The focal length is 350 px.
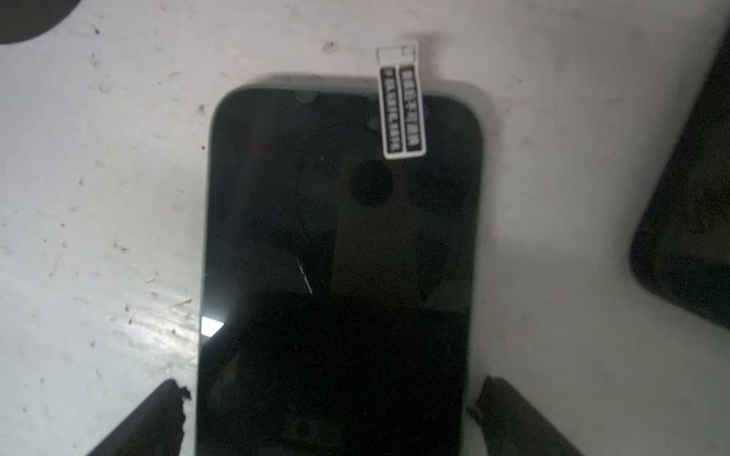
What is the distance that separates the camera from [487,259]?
0.102 meters

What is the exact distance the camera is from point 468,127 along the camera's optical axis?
0.092 m

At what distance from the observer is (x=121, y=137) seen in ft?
0.321

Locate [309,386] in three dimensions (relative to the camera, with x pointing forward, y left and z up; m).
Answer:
(0.101, 0.016, -0.041)

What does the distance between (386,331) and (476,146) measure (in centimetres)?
5.2

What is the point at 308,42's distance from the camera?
9.5 centimetres

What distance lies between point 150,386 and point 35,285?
0.047m

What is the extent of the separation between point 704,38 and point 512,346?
3.59 inches

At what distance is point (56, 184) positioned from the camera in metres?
0.099

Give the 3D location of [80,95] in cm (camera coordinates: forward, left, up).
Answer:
(9.7, 8.7, 3.8)

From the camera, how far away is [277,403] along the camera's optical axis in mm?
101

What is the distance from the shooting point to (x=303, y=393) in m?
0.101

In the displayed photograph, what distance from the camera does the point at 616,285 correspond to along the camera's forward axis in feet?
0.336

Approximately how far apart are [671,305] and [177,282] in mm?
137

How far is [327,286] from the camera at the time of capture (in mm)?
98

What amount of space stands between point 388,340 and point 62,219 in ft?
0.339

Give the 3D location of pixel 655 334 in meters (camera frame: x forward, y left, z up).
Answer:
(0.104, -0.077, -0.026)

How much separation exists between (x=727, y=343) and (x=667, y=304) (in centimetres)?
1.8
